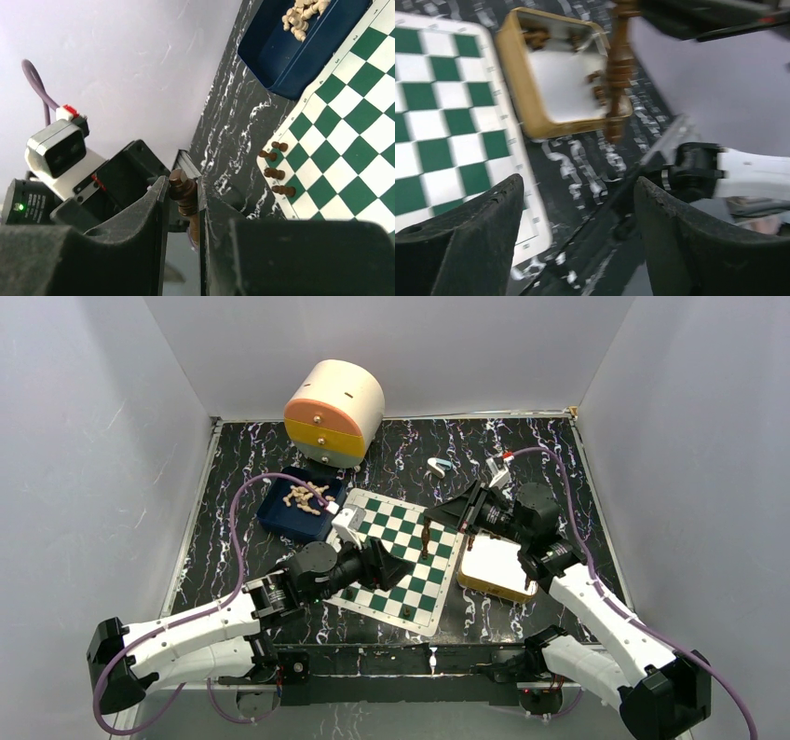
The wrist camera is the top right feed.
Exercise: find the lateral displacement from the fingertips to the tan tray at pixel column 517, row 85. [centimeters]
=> 9.0 cm to the left.
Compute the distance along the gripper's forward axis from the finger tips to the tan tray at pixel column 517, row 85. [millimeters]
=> Approx. 234 mm.
